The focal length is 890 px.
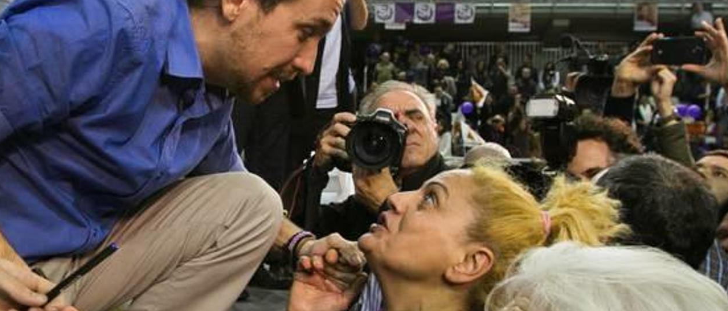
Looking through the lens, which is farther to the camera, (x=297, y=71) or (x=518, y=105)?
(x=518, y=105)

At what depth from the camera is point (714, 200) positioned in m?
1.87

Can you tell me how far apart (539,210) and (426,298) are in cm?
26

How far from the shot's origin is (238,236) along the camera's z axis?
1605mm

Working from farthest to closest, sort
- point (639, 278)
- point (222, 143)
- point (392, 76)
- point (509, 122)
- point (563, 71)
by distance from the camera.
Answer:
1. point (392, 76)
2. point (509, 122)
3. point (563, 71)
4. point (222, 143)
5. point (639, 278)

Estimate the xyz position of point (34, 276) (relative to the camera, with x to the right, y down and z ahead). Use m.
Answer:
(-0.47, 0.17, 1.29)

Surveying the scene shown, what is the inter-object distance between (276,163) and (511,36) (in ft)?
52.0

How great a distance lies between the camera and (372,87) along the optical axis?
2896mm

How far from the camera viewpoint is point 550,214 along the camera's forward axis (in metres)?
1.61

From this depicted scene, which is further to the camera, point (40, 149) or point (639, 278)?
point (40, 149)

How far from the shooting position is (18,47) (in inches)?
48.1

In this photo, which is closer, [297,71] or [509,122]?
[297,71]

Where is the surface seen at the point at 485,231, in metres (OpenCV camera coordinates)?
(0.22, 0.14, 1.60)

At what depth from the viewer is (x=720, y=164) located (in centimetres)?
259

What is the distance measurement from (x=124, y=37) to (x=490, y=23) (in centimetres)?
1649

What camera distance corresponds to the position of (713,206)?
72.7 inches

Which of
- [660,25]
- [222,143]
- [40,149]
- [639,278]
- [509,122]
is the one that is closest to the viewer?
[639,278]

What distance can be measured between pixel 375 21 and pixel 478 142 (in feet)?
34.8

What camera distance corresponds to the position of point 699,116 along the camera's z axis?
1254 centimetres

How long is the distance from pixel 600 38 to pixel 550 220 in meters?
17.1

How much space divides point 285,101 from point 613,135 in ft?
3.50

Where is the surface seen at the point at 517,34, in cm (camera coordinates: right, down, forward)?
(318, -249, 1838)

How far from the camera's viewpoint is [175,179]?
62.0 inches
